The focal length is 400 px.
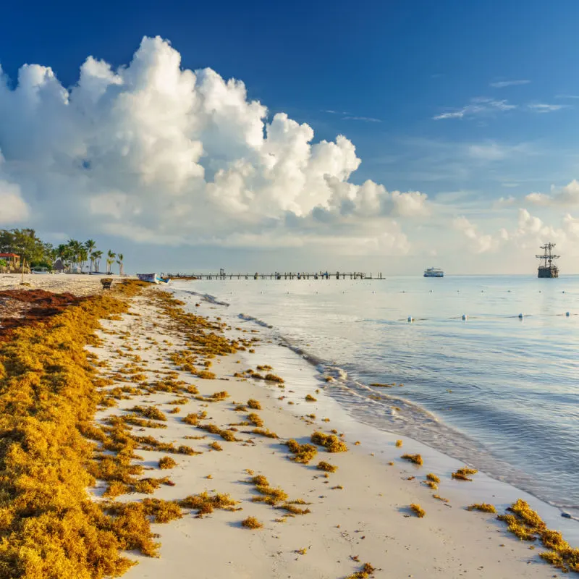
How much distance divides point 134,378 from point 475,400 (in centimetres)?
1542

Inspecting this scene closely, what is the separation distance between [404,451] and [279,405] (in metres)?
5.37

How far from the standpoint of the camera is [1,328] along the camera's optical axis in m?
21.0

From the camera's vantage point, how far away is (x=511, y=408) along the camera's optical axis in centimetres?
1727

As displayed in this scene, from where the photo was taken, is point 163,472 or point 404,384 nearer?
point 163,472

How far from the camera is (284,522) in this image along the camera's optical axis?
788 cm

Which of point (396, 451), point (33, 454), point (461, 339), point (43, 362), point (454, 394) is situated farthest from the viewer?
point (461, 339)

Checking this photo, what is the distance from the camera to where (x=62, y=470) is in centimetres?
796

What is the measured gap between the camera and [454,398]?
18.6 m

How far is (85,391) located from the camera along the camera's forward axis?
13711 mm

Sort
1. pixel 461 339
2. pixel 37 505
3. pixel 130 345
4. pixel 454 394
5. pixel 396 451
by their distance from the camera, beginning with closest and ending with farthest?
pixel 37 505 → pixel 396 451 → pixel 454 394 → pixel 130 345 → pixel 461 339

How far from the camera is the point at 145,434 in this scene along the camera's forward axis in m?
11.5

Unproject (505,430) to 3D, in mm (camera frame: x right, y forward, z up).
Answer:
(8036, 14695, -5263)

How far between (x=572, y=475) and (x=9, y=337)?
22786 mm

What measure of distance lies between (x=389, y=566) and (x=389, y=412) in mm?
9650

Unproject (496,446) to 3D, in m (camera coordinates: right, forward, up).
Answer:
(6.95, 13.24, -5.28)

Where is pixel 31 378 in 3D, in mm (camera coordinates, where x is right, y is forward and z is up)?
(-8751, 13398, -3031)

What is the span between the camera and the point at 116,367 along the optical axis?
1866 cm

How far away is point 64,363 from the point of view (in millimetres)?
15461

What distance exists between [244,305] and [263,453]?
59406mm

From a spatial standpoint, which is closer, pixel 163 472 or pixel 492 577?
pixel 492 577

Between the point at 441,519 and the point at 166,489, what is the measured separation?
5972 mm

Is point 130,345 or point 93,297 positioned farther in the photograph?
point 93,297
